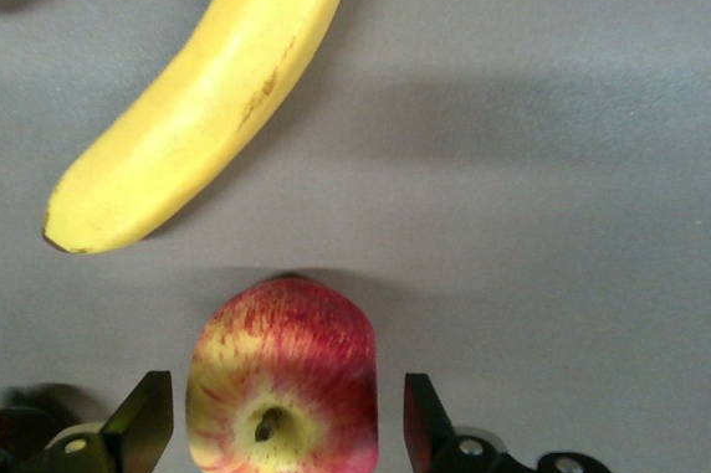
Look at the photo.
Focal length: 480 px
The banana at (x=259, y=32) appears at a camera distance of 14.2 cm.
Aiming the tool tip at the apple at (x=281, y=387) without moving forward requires 0.0 cm left and 1.6 cm up.
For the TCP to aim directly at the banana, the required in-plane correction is 0.7 cm left and 12.1 cm up.
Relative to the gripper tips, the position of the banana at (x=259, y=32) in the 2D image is higher.
